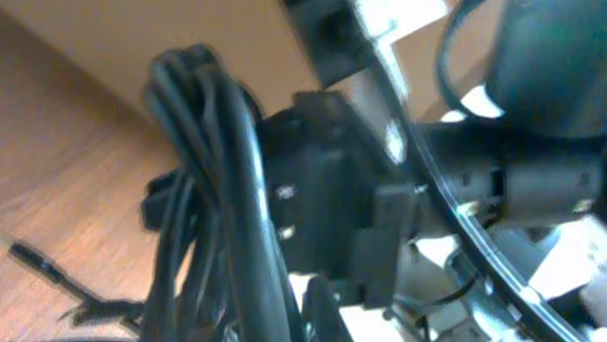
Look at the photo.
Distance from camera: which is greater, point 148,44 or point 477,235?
Point 148,44
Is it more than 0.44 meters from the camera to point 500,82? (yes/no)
No
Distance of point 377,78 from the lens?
0.168 meters
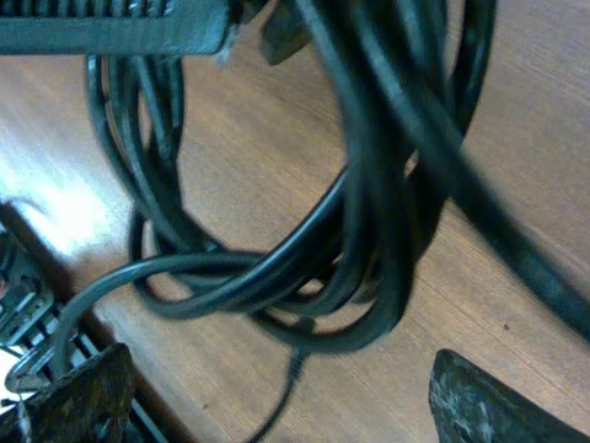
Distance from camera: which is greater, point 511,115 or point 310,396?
Point 511,115
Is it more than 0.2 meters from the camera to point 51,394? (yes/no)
No
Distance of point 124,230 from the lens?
0.441 meters
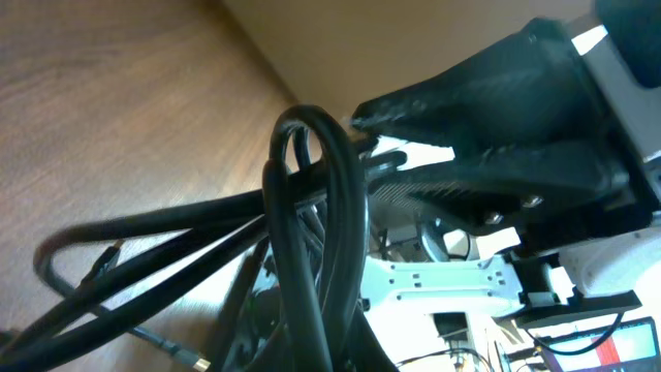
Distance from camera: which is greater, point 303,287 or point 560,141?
Point 560,141
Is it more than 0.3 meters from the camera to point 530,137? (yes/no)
No
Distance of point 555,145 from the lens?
0.123 meters
